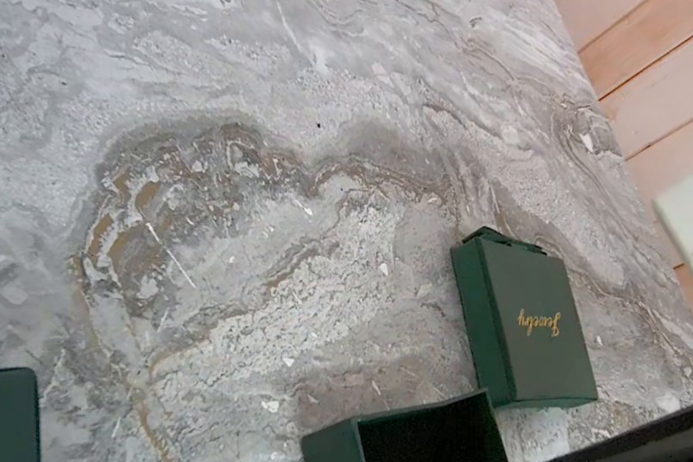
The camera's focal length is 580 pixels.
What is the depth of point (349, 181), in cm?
28.6
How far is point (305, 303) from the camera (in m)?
0.243
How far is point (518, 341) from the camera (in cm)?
30.0
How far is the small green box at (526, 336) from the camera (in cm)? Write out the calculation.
Physical span ~ 9.1 cm
Opposite edges: (502, 234), (542, 405)
Span in pixels = sqrt((542 - 502)**2 + (405 - 234)**2) = 176 px
Depth = focal length * physical span / span in pixels = 580 * 9.1 / 176 = 30.0 cm
